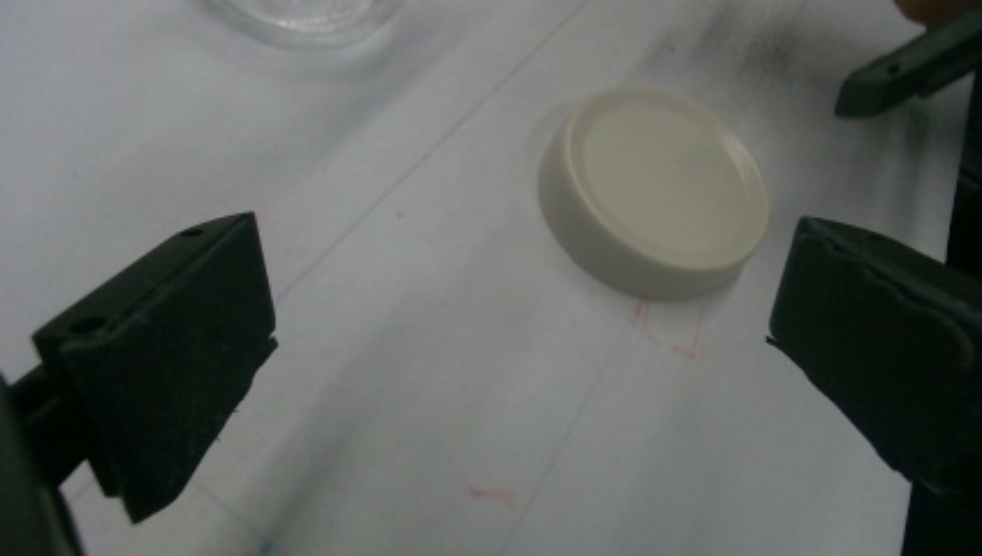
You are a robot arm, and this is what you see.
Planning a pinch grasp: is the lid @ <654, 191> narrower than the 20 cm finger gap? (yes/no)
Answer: Yes.
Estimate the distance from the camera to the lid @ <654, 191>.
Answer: About 17.4 cm.
